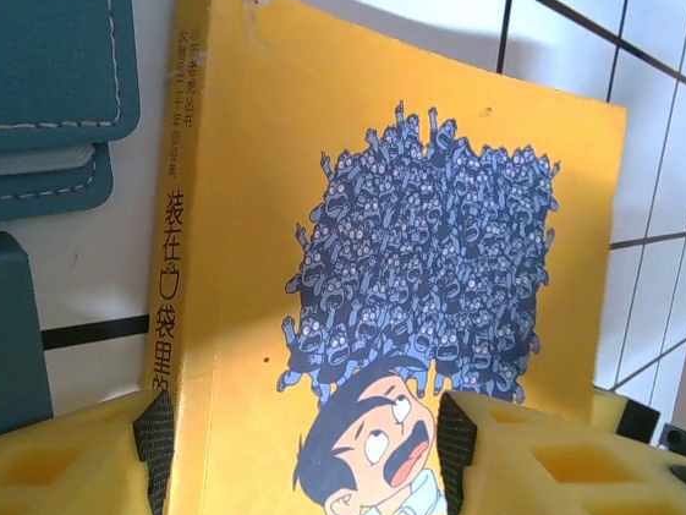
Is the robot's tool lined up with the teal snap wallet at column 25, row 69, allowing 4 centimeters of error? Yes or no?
no
